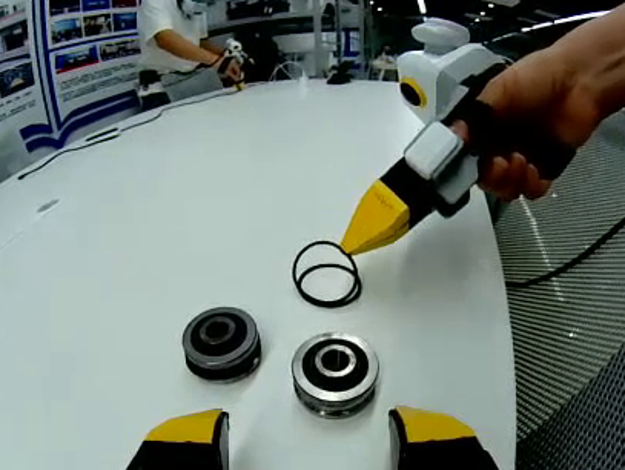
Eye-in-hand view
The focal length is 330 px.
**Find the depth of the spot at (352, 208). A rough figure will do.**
0.32 metres.

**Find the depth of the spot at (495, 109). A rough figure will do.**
0.17 metres.

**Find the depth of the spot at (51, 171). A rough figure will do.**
0.60 metres.

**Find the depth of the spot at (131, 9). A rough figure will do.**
1.91 metres.

